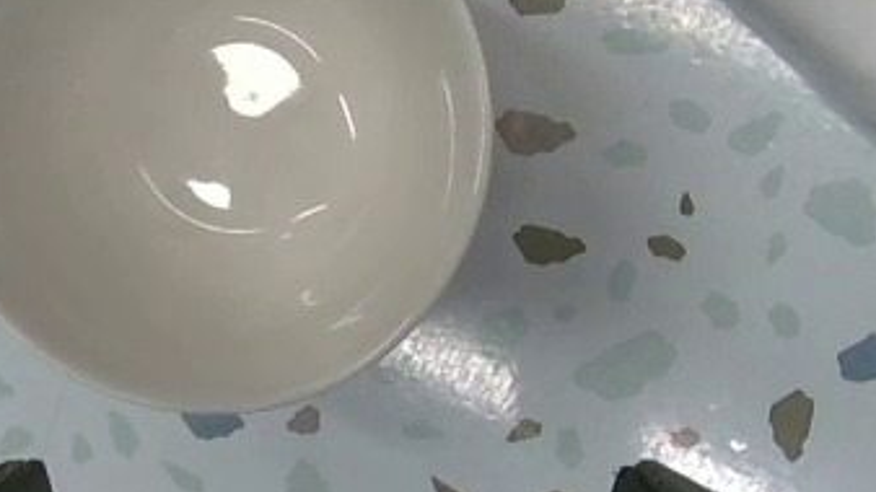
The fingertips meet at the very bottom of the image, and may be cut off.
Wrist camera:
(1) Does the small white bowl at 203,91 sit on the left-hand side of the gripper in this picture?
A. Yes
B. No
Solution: A
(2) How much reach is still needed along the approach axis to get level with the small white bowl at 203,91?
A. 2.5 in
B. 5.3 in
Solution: B
